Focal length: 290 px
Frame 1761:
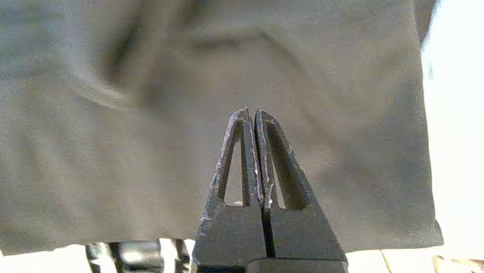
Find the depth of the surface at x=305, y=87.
about 250 mm
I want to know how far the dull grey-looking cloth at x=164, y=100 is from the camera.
about 274 mm
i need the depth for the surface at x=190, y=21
about 231 mm
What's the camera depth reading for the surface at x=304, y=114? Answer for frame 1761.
about 256 mm
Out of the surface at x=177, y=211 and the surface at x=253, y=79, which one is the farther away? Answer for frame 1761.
the surface at x=177, y=211
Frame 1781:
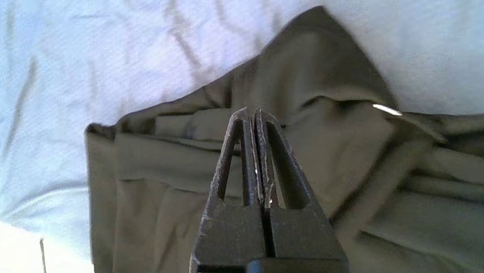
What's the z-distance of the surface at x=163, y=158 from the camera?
about 358 mm
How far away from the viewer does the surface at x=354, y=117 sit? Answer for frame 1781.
about 218 mm
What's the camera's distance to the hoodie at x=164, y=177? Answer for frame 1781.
about 359 mm
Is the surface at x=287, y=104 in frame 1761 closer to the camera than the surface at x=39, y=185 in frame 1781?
yes
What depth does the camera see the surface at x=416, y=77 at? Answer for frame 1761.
about 248 mm
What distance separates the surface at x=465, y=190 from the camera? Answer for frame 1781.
about 239 mm
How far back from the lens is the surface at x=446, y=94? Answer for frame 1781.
about 280 mm
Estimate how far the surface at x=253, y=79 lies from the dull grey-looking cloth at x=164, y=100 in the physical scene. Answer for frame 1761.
about 88 mm
